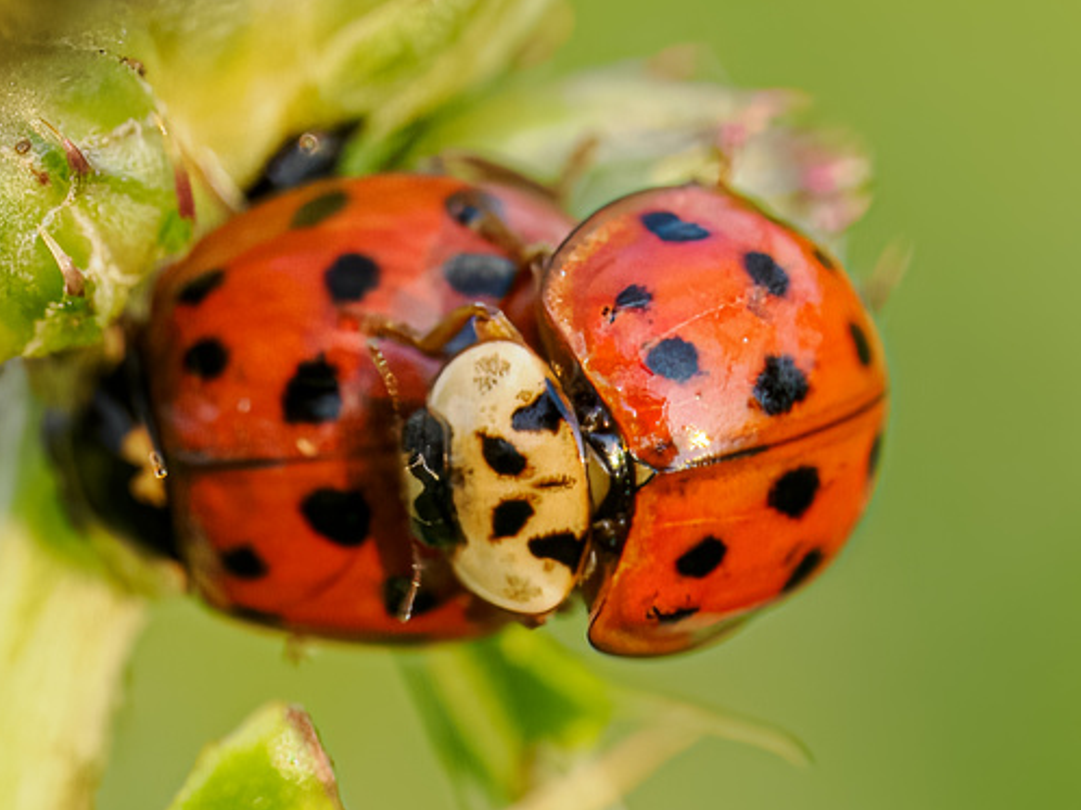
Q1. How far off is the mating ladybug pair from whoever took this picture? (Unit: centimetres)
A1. 6.1

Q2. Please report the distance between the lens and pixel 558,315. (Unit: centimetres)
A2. 6.0

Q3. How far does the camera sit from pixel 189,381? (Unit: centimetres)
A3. 5.5

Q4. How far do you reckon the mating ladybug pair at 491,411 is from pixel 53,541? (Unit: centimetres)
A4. 1.2

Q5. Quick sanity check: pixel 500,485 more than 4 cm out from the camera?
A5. yes

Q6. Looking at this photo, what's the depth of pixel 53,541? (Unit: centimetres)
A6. 5.0

